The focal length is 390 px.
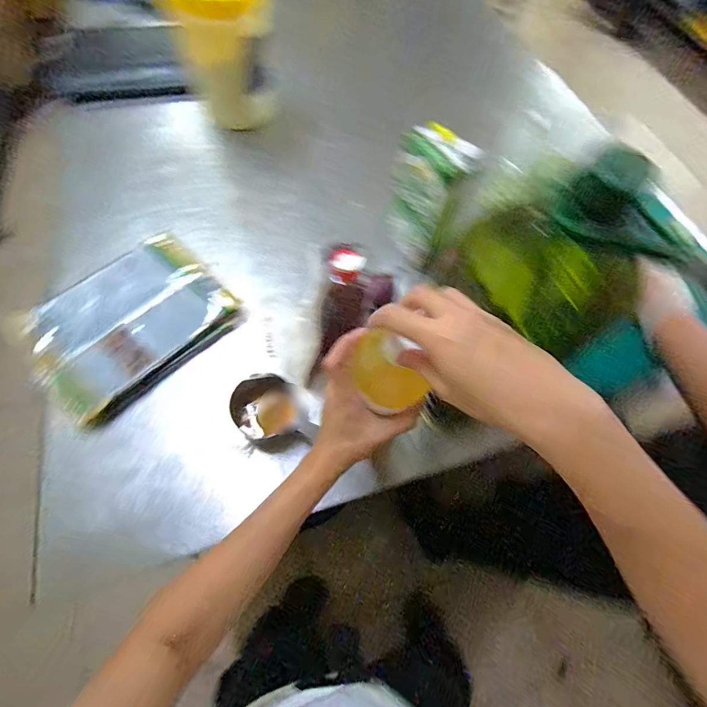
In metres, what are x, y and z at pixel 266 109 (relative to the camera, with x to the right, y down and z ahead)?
(-0.180, -0.514, 0.791)

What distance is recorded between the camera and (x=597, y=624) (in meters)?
0.41

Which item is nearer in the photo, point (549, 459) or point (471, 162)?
point (549, 459)

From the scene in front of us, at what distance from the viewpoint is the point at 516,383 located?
0.20m

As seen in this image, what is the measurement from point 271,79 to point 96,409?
2.299 ft

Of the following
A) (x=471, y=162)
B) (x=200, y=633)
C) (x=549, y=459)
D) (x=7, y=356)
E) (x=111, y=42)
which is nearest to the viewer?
(x=549, y=459)

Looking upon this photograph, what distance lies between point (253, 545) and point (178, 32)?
904mm

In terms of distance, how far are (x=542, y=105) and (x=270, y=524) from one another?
0.98 metres

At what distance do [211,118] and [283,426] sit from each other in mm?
638

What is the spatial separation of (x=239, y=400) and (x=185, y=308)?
16.8 cm

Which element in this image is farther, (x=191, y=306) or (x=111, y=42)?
(x=111, y=42)

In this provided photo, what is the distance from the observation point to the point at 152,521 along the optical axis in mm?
478

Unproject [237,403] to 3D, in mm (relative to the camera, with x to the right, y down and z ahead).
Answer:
(-141, 60, 489)

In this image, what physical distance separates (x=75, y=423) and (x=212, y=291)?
23.3cm

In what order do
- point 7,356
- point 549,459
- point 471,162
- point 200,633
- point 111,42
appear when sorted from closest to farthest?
point 549,459, point 200,633, point 471,162, point 7,356, point 111,42

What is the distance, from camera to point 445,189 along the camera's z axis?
19.58 inches

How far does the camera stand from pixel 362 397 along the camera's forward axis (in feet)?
1.13

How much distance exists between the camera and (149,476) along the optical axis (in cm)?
48.9

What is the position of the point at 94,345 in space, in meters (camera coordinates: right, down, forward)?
(-0.342, -0.013, 0.531)

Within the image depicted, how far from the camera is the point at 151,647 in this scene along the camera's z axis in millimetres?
296

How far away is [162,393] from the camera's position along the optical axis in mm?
526

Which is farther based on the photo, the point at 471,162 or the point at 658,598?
the point at 471,162

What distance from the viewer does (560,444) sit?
0.19 m
